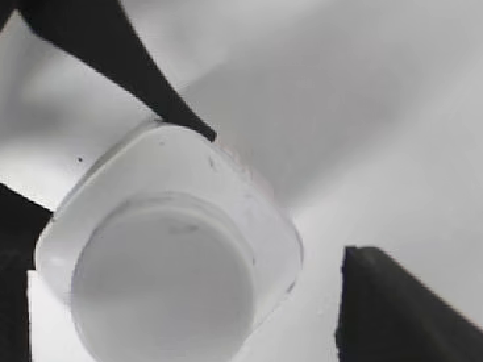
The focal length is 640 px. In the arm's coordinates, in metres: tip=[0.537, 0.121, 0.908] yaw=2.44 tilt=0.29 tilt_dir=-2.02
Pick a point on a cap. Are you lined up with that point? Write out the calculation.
Cap: pixel (159, 290)
Going straight down, the gripper lands at: (190, 272)
Error right in the image ≈ -0.007 m
Error up in the image ≈ -0.003 m
Image right, in the arm's axes = (cos(yaw), sin(yaw)) = (cos(2.44), sin(2.44)) = (-0.764, 0.645)
Image up, in the arm's axes = (-sin(yaw), cos(yaw)) = (-0.645, -0.764)
Move = error right * image right + error up * image up = -0.007 * (-0.764, 0.645) + (-0.003) * (-0.645, -0.764) = (0.007, -0.002) m
Target = tip + move = (0.537, 0.121) + (0.007, -0.002) = (0.544, 0.119) m
Length of the move = sqrt(0.007^2 + (-0.002)^2) = 0.007 m
Lined up (within 0.02 m)? 0.007 < 0.02, so yes
